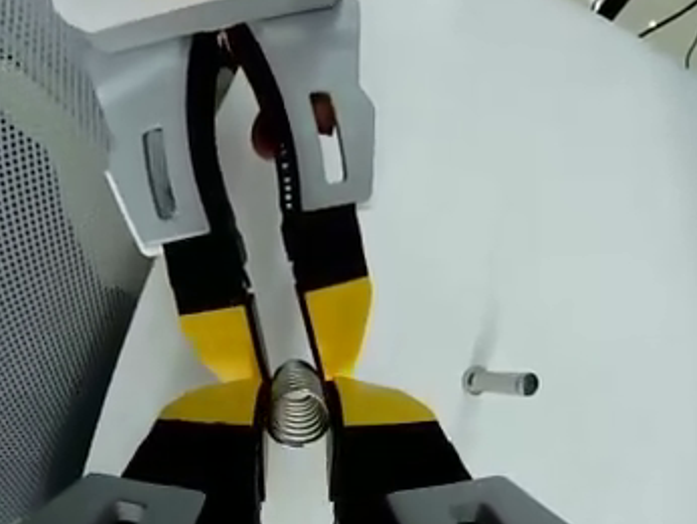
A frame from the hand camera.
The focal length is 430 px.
pixel 321,7 range from camera: 10.3 cm.
pixel 99,136 range from camera: 18.6 cm.
pixel 625,136 range from camera: 30.1 cm.
pixel 548,158 range from camera: 27.9 cm.
pixel 585,311 range from camera: 25.5 cm.
pixel 599,349 range from camera: 25.1 cm.
est. distance pixel 321,7 to pixel 99,136: 14.8 cm.
distance camera to pixel 534,426: 23.2 cm.
